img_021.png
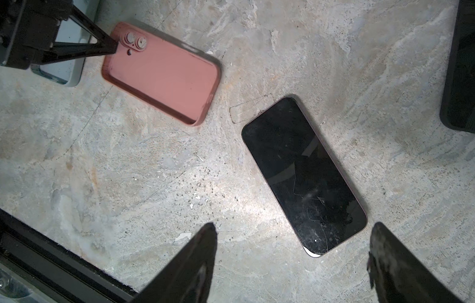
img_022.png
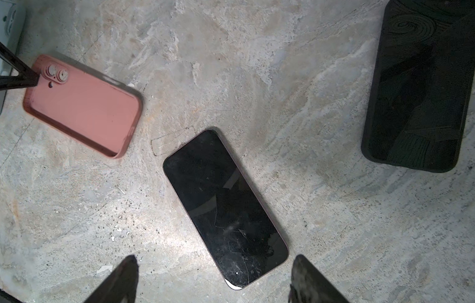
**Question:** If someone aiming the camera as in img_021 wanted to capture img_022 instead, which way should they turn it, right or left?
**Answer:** right

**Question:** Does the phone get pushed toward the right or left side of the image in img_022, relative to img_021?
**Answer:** left

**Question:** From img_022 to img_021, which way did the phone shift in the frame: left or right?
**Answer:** right

